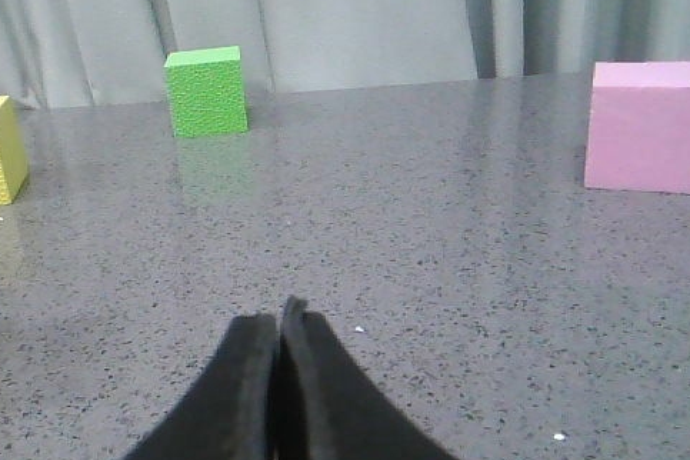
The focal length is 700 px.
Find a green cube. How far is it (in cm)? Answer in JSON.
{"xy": [205, 77], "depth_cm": 55.3}
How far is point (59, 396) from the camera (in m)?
0.266
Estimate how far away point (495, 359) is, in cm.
26.3
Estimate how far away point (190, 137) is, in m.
0.572
